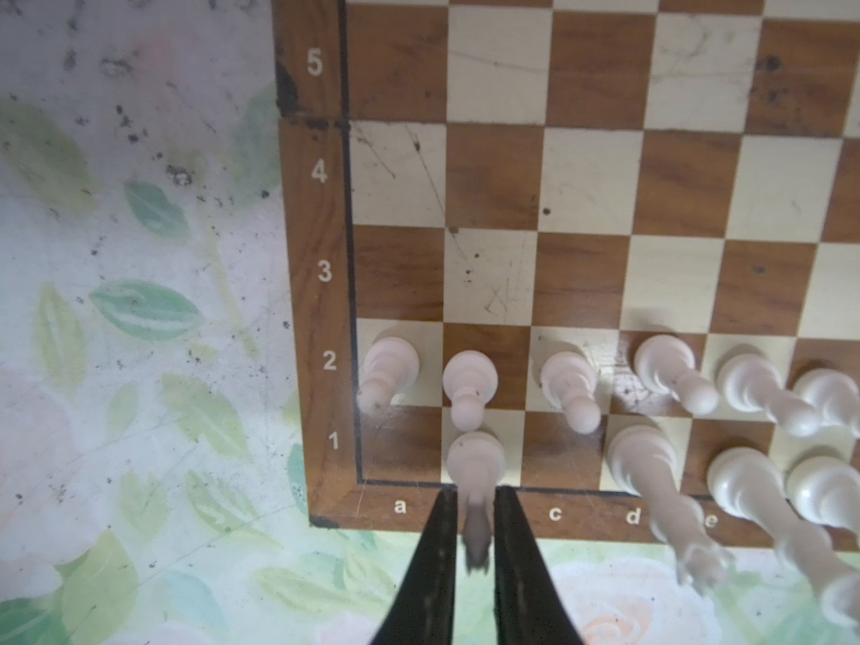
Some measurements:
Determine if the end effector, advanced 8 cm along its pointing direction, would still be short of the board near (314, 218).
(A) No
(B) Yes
A
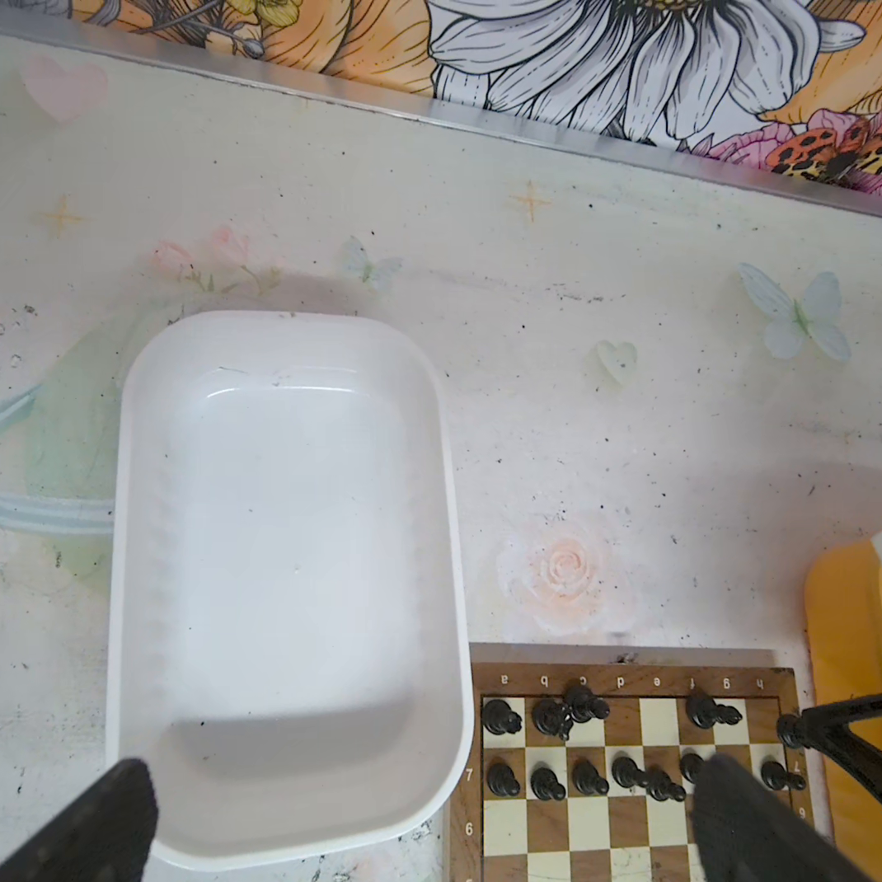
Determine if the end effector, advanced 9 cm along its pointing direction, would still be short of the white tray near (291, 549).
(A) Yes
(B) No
A
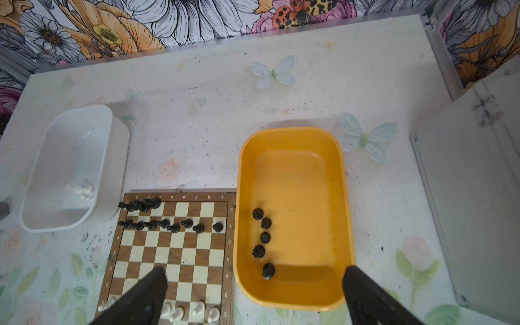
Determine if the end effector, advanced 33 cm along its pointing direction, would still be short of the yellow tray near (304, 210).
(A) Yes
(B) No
B
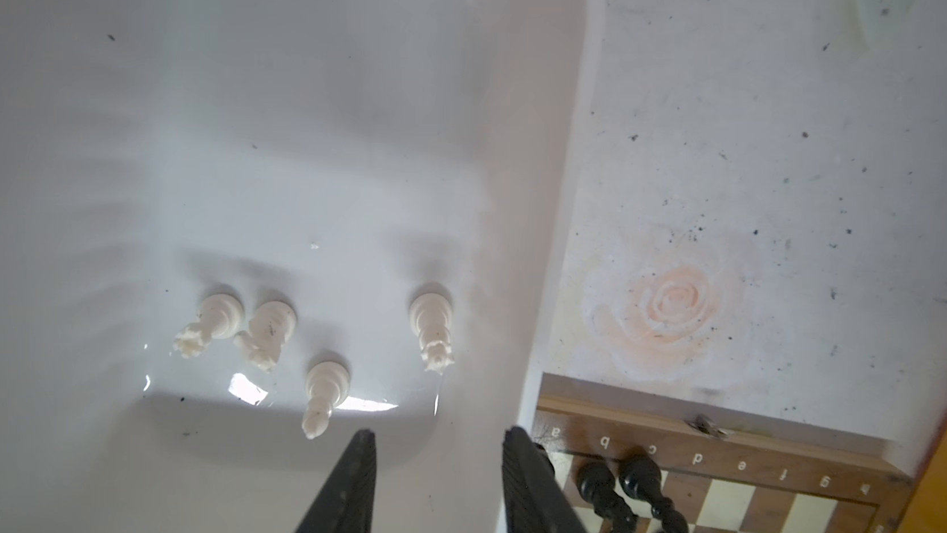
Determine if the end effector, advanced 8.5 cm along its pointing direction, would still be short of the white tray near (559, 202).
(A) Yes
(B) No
B
